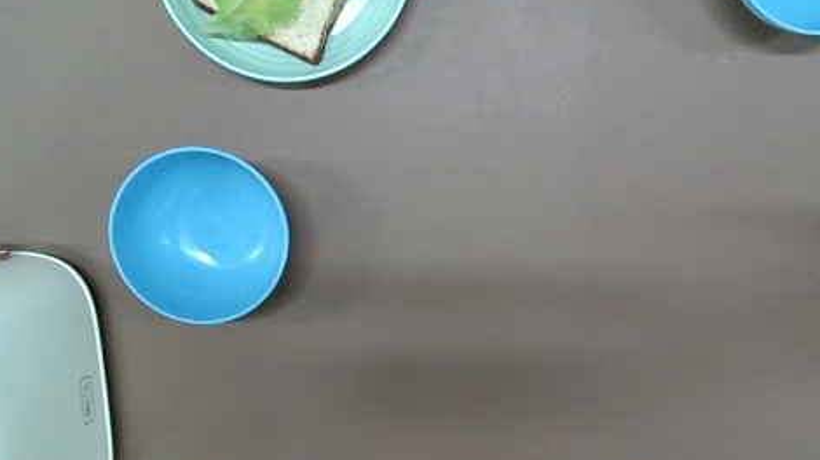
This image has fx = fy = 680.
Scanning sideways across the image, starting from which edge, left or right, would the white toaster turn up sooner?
left

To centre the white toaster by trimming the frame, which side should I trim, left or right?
right

